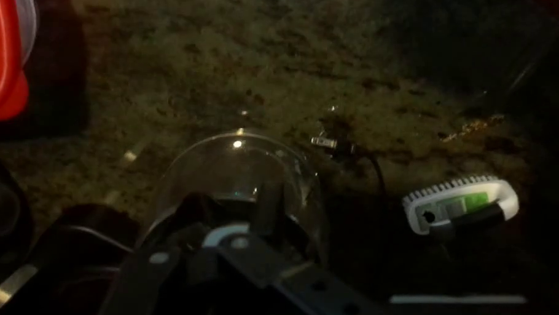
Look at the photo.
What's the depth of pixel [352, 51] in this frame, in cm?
approximately 40.3 centimetres
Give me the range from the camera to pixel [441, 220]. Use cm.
approximately 42.7 centimetres
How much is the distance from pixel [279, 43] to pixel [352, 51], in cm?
approximately 6.6 centimetres
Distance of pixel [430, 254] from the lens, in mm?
approximately 480 millimetres
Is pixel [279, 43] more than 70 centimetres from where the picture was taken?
no
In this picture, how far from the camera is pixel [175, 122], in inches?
approximately 16.8 inches
